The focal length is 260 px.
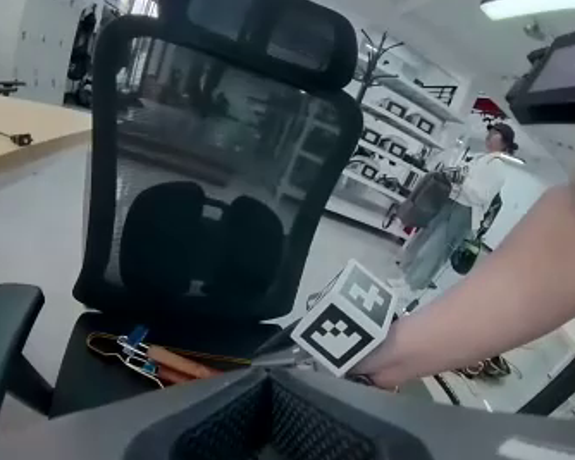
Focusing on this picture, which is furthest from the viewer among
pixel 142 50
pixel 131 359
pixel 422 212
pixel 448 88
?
pixel 448 88

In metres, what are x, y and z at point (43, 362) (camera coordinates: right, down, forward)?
(-0.879, 0.483, 0.642)

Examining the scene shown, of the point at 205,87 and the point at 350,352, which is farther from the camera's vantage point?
the point at 205,87

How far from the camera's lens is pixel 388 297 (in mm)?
252

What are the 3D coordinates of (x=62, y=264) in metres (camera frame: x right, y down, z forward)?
(-1.151, 0.170, 1.049)

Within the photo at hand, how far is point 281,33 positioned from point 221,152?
0.780 feet

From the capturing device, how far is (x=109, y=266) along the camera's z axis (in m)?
0.402

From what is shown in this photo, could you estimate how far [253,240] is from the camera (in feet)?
1.701

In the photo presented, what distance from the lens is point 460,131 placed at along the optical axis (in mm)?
2903

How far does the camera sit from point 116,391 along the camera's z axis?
0.326 metres

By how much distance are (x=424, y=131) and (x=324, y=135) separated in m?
2.857

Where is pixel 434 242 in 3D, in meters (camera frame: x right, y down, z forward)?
(1.046, 0.079, 1.730)

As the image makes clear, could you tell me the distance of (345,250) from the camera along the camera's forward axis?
98.36 inches

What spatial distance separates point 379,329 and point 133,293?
448 mm

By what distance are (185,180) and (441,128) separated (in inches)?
132.25

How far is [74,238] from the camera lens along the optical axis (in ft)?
4.032

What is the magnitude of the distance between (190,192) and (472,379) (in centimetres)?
201.3

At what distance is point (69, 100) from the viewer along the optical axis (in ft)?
8.566

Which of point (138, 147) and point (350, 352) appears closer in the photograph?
point (350, 352)

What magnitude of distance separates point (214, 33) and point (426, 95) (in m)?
2.919

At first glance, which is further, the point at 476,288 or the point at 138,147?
the point at 138,147

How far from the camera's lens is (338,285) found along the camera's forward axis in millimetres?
230

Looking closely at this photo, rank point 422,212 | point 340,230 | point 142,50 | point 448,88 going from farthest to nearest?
point 448,88 > point 340,230 > point 422,212 > point 142,50
